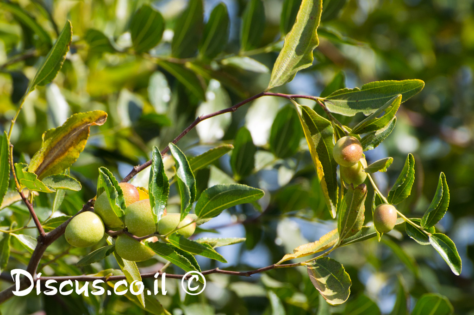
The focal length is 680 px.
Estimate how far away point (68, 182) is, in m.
0.386
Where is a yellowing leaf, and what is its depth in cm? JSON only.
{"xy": [65, 143], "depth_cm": 39.0}
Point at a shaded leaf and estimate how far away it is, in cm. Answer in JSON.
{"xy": [330, 280], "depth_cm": 37.9}
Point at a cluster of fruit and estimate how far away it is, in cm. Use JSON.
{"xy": [132, 221], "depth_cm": 35.4}
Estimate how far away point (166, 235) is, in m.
0.359
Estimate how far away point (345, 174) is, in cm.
38.1
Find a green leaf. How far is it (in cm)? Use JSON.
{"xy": [321, 154], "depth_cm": 39.9}
